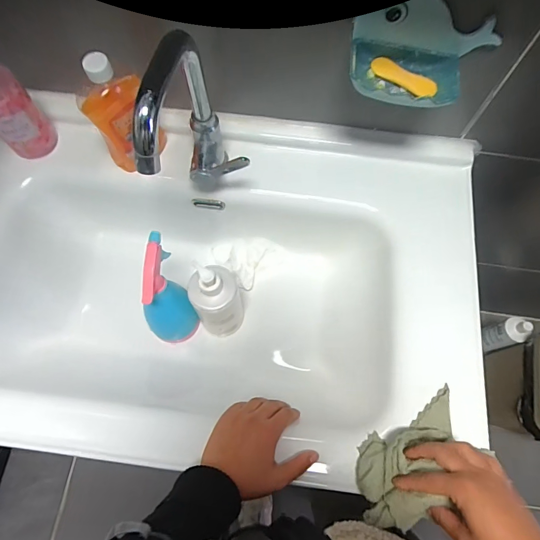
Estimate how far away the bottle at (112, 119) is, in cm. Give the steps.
Edges: (89, 52), (133, 172)
Real size ≈ 17.3 cm
Size in pixels = √((133 - 89)² + (172 - 52)²) = 128 px
Focal length ≈ 370 px
Depth = focal length × real size / size in pixels = 370 × 17.3 / 128 = 50.0 cm
